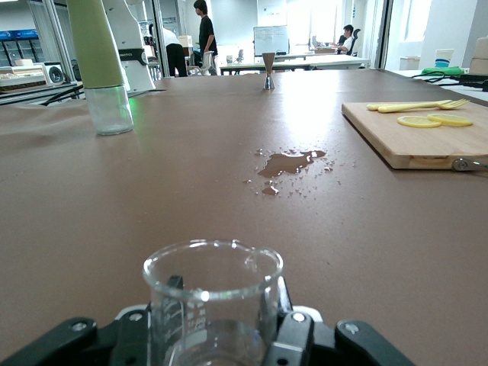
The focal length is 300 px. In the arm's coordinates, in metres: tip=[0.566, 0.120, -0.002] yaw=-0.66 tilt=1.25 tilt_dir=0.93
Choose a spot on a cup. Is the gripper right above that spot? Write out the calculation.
Cup: at (199, 282)
Where the gripper would land: (228, 302)
Error right in the image ≈ -0.019 m
Error up in the image ≈ 0.018 m
Image right, in the arm's axes = (cos(yaw), sin(yaw)) = (cos(-0.66), sin(-0.66)) = (0.790, -0.613)
Image up, in the arm's axes = (-sin(yaw), cos(yaw)) = (0.613, 0.790)
Move = error right × image right + error up × image up = -0.019 × (0.790, -0.613) + 0.018 × (0.613, 0.790) = (-0.004, 0.026) m
Goal = tip + move = (0.566, 0.120) + (-0.004, 0.026) = (0.562, 0.146) m
Length of the move = √((-0.004)² + 0.026²) = 0.026 m
Lined up (within 0.02 m)? 0.026 ≥ 0.02, so no
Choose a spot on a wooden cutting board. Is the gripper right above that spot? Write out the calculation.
Wooden cutting board: at (409, 148)
Where the gripper would land: (228, 302)
Error right in the image ≈ 0.200 m
Error up in the image ≈ 0.197 m
Image right, in the arm's axes = (cos(yaw), sin(yaw)) = (cos(-0.66), sin(-0.66)) = (0.790, -0.613)
Image up, in the arm's axes = (-sin(yaw), cos(yaw)) = (0.613, 0.790)
Move = error right × image right + error up × image up = 0.200 × (0.790, -0.613) + 0.197 × (0.613, 0.790) = (0.279, 0.033) m
Goal = tip + move = (0.566, 0.120) + (0.279, 0.033) = (0.845, 0.153) m
Length of the move = √(0.279² + 0.033²) = 0.281 m
Lined up (within 0.02 m)? 0.281 ≥ 0.02, so no
